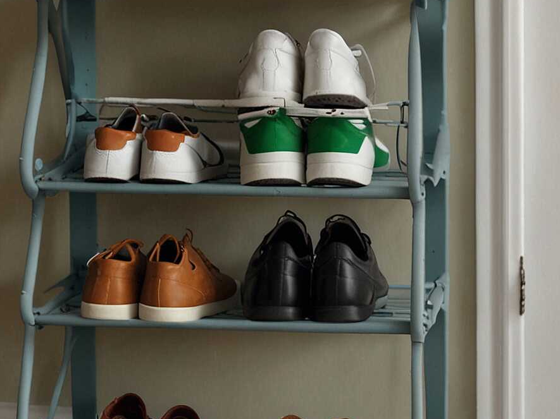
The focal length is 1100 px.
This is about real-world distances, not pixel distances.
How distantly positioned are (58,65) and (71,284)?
0.42 m

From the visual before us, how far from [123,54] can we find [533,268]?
886 mm

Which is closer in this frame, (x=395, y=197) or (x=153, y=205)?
(x=395, y=197)

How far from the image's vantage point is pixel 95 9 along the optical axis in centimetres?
215

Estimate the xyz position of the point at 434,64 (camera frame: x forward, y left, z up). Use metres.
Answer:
(2.03, -0.28, 0.26)

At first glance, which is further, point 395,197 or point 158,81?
point 158,81

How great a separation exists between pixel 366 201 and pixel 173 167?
482 millimetres

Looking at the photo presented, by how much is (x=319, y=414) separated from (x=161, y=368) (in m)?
0.33

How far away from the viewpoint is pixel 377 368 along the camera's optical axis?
2.14 m

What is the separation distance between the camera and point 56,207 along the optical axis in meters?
2.19

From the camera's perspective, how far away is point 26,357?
6.00 ft

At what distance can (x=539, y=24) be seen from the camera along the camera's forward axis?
6.81ft

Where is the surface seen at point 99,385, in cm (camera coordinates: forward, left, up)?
(220, 36, -35)

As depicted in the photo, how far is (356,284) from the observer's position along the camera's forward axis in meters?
1.75

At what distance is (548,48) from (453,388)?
2.17 ft

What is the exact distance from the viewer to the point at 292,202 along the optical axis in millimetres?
2130

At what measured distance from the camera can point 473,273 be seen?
6.89ft

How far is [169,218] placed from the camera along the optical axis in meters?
2.16

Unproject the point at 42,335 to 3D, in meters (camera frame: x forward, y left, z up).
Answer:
(2.21, 0.48, -0.26)

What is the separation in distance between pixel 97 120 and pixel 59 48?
15 centimetres

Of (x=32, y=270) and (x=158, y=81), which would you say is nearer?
(x=32, y=270)
